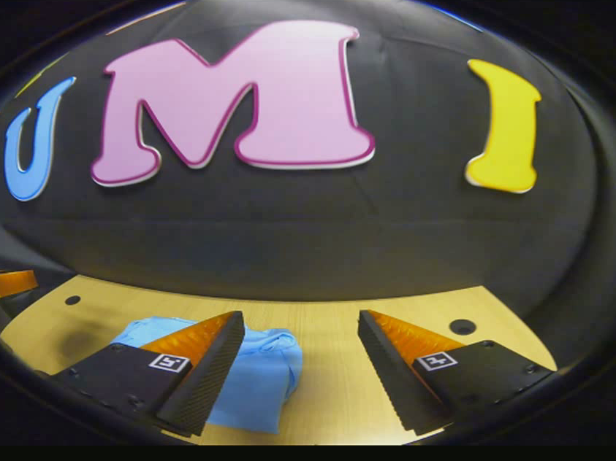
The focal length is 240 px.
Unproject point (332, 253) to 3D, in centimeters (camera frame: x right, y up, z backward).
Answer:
(4.3, -4.5, -39.5)

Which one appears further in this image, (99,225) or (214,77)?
(99,225)

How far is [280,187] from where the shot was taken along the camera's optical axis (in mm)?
336

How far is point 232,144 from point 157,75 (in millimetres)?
215

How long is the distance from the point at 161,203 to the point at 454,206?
511 mm

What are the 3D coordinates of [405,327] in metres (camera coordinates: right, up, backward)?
(0.057, -0.065, -0.118)

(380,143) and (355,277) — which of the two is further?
(355,277)

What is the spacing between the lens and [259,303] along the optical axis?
0.478m

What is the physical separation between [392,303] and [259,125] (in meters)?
0.458

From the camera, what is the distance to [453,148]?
0.999 feet

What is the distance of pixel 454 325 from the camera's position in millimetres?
363

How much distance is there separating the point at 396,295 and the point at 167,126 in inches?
21.77

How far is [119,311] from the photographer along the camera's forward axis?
0.393 m

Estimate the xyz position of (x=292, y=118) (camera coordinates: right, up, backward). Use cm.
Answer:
(-2.0, 17.3, -28.3)

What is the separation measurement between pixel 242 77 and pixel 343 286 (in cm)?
44.1

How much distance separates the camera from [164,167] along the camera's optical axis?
1.035 feet

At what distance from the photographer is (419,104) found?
27.7cm

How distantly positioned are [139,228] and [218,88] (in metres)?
0.326

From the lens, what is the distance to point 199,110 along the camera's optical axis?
0.274m

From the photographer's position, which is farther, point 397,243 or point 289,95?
point 397,243

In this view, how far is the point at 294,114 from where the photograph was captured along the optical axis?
28.1 cm
